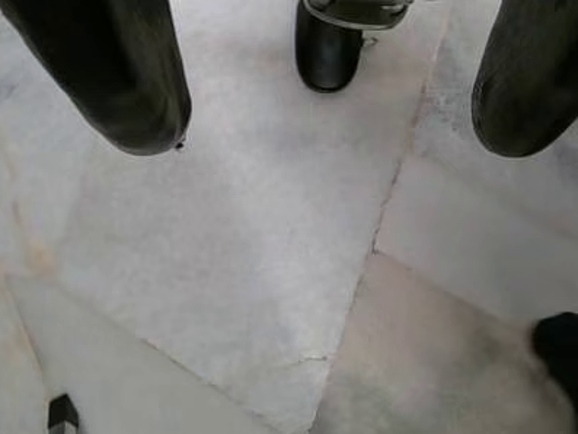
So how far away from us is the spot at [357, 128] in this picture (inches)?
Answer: 24.2 inches
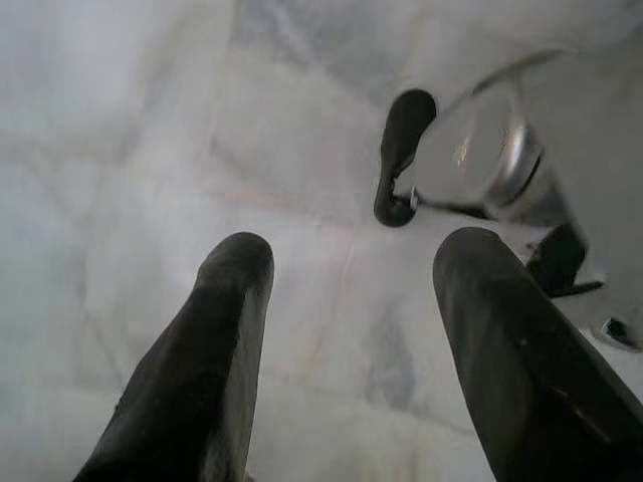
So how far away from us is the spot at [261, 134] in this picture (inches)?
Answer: 22.5 inches
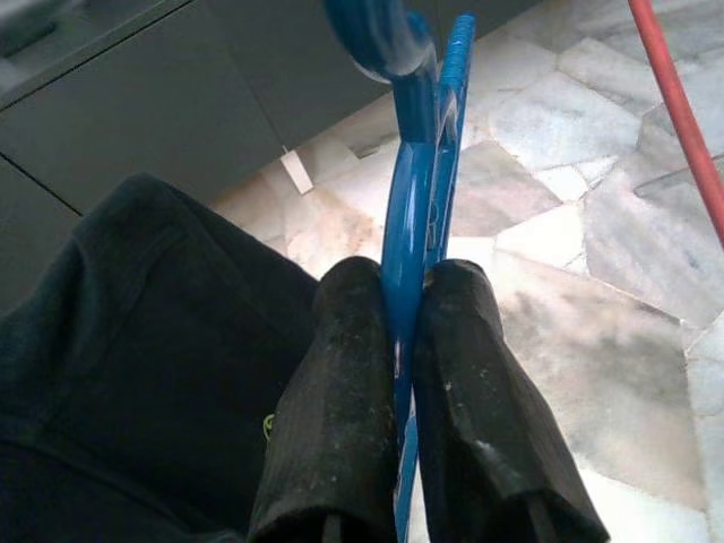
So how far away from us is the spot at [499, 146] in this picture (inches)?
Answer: 40.1 inches
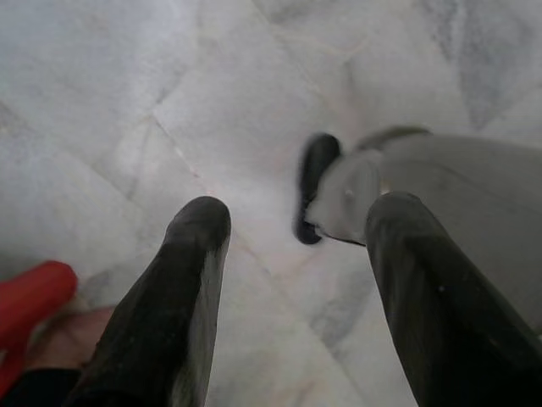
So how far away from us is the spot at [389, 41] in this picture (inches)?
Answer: 21.5 inches
